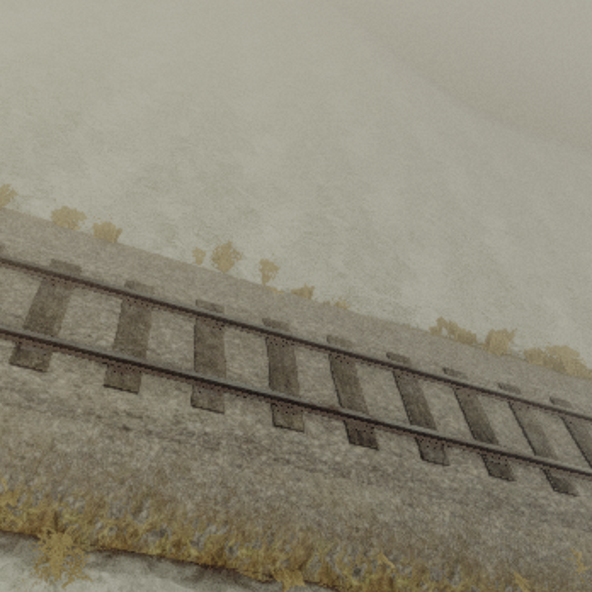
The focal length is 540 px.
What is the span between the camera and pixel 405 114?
31589 millimetres

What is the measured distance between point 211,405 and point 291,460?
1.53 metres

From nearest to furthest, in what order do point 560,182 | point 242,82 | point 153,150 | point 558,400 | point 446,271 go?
1. point 558,400
2. point 153,150
3. point 446,271
4. point 242,82
5. point 560,182

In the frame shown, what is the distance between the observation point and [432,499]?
10.0 metres

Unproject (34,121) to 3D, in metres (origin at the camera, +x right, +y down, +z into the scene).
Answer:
(-7.62, -5.07, 14.54)

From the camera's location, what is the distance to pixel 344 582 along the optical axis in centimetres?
876

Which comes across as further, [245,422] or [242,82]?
[242,82]

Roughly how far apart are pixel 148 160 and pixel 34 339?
29.1 ft

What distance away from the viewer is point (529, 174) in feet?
106

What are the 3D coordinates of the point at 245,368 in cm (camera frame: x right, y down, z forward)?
(-95, 124, 996)

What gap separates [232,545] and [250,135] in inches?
610

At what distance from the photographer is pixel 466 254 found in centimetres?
2014

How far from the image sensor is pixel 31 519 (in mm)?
7116

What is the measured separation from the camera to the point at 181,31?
88.6 feet

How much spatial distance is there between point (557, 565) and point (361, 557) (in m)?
3.66

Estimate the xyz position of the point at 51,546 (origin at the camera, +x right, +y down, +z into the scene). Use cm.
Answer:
(-316, 317, 711)

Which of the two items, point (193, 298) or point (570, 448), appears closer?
point (193, 298)

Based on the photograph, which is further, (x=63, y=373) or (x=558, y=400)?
(x=558, y=400)

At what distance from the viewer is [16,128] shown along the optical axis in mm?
13881

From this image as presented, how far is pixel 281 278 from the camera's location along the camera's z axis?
14.1 metres

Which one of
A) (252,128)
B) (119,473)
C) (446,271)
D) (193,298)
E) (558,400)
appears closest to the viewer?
(119,473)

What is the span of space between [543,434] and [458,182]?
51.9 ft

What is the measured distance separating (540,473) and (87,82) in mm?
17332
